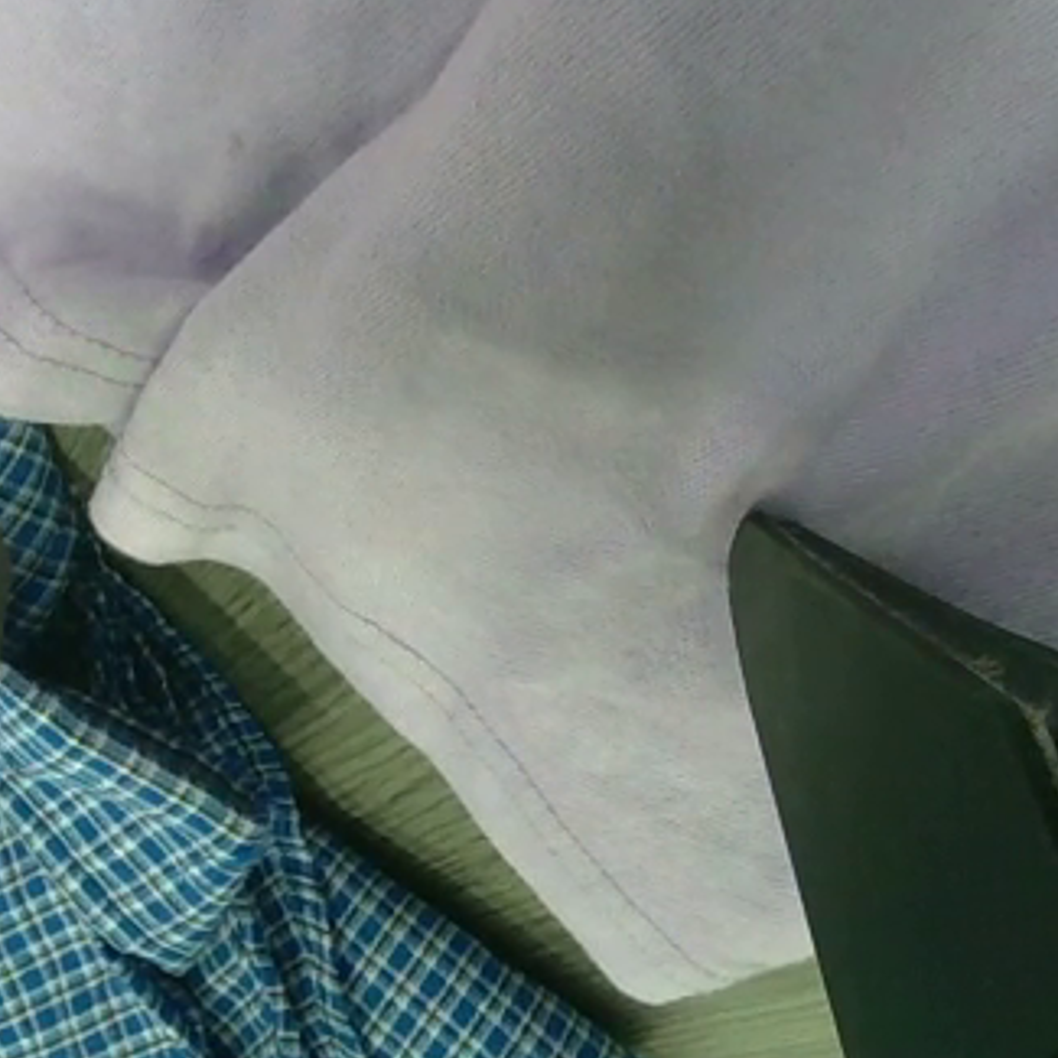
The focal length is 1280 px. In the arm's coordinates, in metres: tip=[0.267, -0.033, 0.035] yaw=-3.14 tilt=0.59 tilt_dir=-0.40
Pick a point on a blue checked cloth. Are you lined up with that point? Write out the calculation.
Blue checked cloth: pixel (167, 965)
Going straight down, the gripper lands at: (403, 494)
Error right in the picture ≈ -0.034 m
Error up in the picture ≈ -0.113 m
Picture right, in the arm's axes = (cos(yaw), sin(yaw)) = (cos(-3.14), sin(-3.14)) = (-1.000, -0.002)
Picture up, in the arm's axes = (-sin(yaw), cos(yaw)) = (0.002, -1.000)
Move = error right × picture right + error up × picture up = -0.034 × (-1.000, -0.002) + (-0.113) × (0.002, -1.000) = (0.034, 0.113) m
New position = tip + move = (0.267, -0.033) + (0.034, 0.113) = (0.301, 0.080) m
Distance to move = √(0.034² + 0.113²) = 0.118 m
Lined up (within 0.02 m)? 0.118 ≥ 0.02, so no
